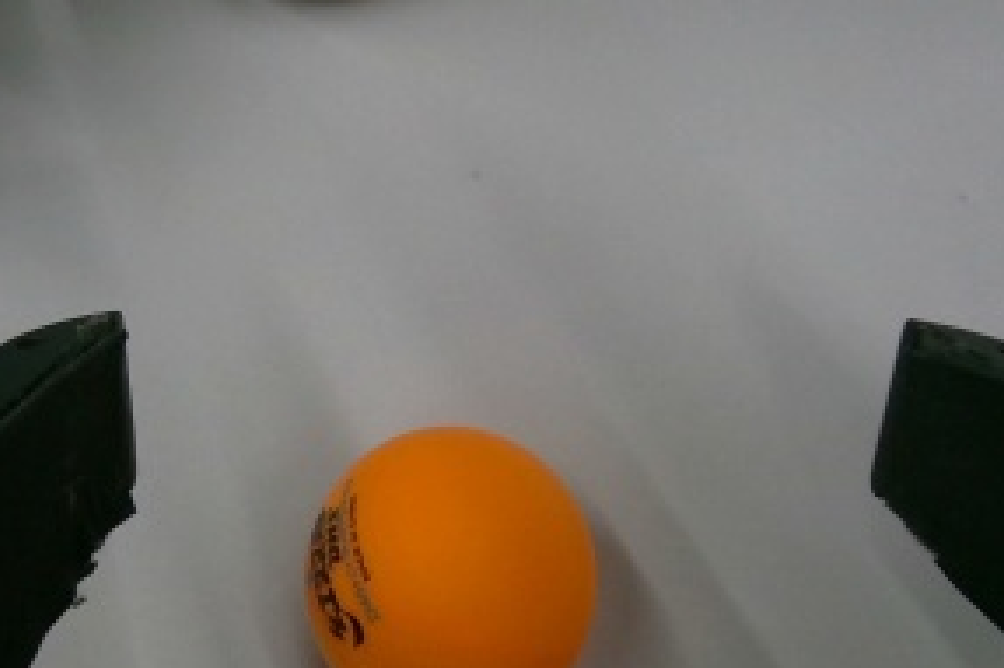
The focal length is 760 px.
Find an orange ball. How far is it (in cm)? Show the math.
Position in the image: (449, 550)
Opposite edges: (309, 563), (592, 563)
Size in pixels = 592 - 309 = 283 px
Physical size: about 3.7 cm
Depth = focal length * physical size / size in pixels = 760 * 3.7 / 283 = 9.9 cm
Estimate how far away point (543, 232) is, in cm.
16.5
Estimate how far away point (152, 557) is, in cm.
13.1
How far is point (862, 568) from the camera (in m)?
0.122
